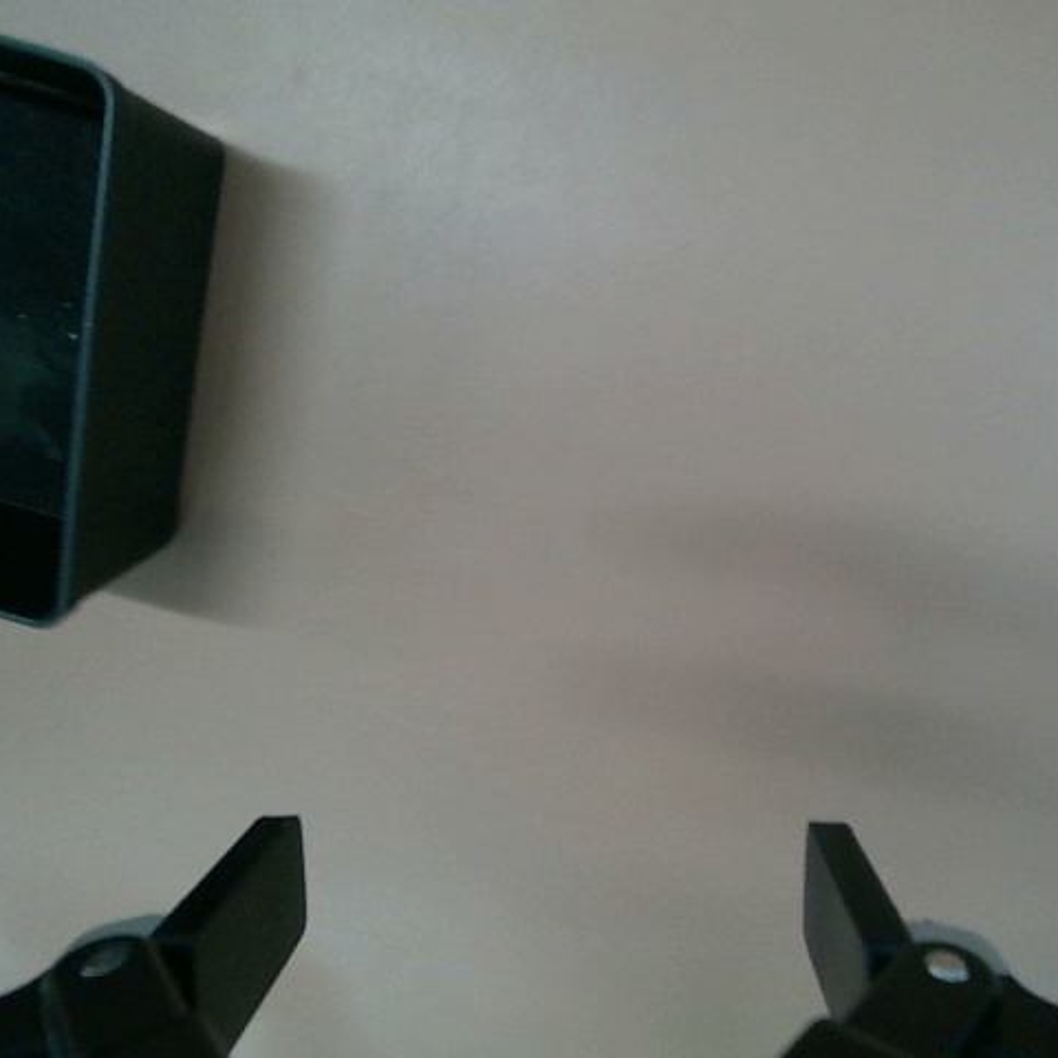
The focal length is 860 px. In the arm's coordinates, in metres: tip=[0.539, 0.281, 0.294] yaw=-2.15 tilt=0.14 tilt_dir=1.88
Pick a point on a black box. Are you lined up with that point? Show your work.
Black box: pixel (65, 199)
Going straight down, the gripper lands at: (642, 520)
Offset right in the image ≈ -0.293 m
Offset up in the image ≈ 0.169 m
Image right, in the arm's axes = (cos(yaw), sin(yaw)) = (cos(-2.15), sin(-2.15)) = (-0.547, -0.837)
Image up, in the arm's axes = (-sin(yaw), cos(yaw)) = (0.837, -0.547)
Move = offset right × image right + offset up × image up = -0.293 × (-0.547, -0.837) + 0.169 × (0.837, -0.547) = (0.302, 0.153) m
Target = tip + move = (0.539, 0.281) + (0.302, 0.153) = (0.841, 0.434) m
Length of the move = √(0.302² + 0.153²) = 0.339 m
Lined up (within 0.02 m)? 0.339 ≥ 0.02, so no
